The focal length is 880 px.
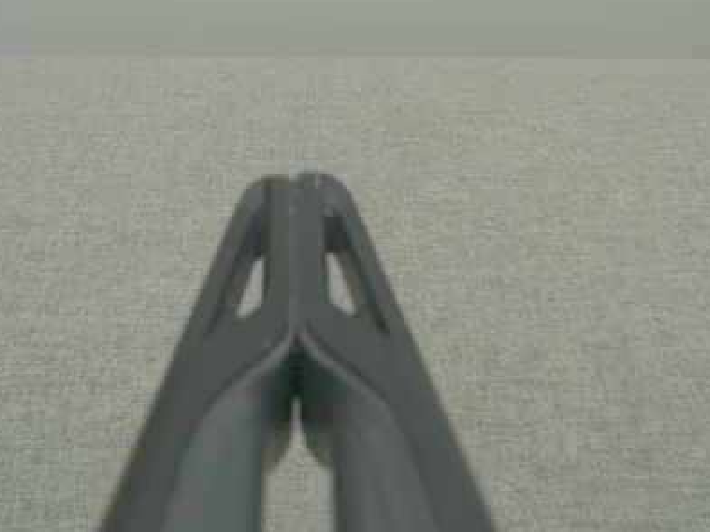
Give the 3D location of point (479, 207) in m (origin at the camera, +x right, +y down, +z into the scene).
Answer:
(0.048, -0.024, 0.353)

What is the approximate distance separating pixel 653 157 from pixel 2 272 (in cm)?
27.1

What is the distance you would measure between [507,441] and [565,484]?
1.9 cm

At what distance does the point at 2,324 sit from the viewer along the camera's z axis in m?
0.29

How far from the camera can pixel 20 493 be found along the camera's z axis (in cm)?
25.0

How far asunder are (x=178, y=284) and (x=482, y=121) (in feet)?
0.56

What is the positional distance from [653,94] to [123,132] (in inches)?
10.12

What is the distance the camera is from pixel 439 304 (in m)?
0.31

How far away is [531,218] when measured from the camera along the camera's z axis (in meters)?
0.35

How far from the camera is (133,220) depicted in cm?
33.6

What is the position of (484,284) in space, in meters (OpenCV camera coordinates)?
(0.045, 0.005, 0.319)

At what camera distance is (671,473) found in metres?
0.27

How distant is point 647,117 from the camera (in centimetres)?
42.0

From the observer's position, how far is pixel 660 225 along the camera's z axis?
351mm

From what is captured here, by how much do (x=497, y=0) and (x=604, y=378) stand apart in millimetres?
464

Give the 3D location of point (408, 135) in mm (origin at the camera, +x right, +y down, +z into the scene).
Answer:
(24, -59, 392)

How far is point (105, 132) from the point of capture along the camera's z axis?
383 mm

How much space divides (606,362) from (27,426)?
18.2 cm
